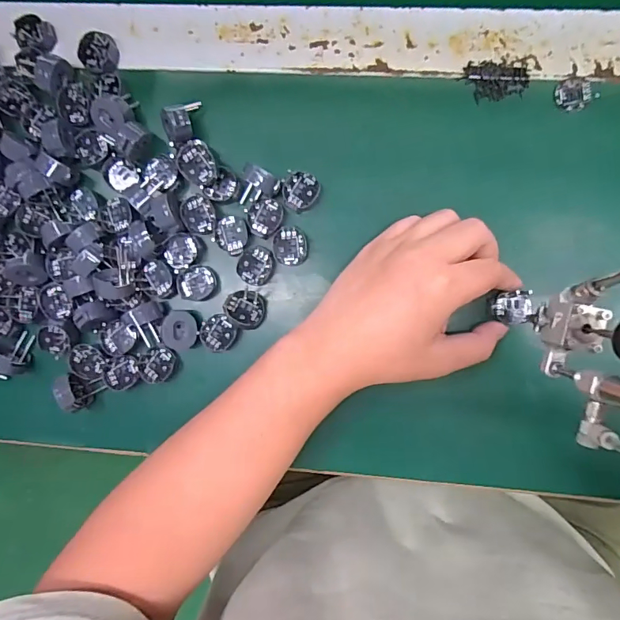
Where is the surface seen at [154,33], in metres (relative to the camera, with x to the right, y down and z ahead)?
(-0.118, -0.211, 0.344)

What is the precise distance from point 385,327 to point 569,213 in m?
0.171

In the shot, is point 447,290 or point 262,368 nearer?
point 447,290

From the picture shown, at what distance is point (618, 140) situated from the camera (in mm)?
319

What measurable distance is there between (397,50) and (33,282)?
1.062 feet

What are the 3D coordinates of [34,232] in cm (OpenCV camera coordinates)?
(-21.2, -5.9, 34.8)

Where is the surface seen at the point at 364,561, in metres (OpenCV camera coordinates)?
(0.039, 0.177, 0.318)

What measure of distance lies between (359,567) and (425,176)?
283 millimetres

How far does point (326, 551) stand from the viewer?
0.333m

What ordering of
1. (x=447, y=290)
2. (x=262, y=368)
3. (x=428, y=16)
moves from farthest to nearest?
(x=428, y=16)
(x=262, y=368)
(x=447, y=290)

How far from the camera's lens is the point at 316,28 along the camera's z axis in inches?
13.14

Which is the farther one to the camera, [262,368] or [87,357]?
[87,357]

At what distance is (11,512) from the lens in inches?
58.43

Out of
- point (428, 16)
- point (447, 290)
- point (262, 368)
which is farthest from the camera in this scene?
point (428, 16)

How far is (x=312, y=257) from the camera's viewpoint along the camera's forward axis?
13.41 inches

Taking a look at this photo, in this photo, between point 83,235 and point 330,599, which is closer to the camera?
point 330,599

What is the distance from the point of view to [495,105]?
1.068 ft

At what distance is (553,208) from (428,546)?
27.0cm

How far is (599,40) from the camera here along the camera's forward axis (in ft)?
1.039

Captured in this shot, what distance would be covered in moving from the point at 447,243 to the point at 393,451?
166 millimetres

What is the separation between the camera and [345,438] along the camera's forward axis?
1.114ft

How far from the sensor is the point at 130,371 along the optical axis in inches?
13.53

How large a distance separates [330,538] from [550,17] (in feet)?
1.362
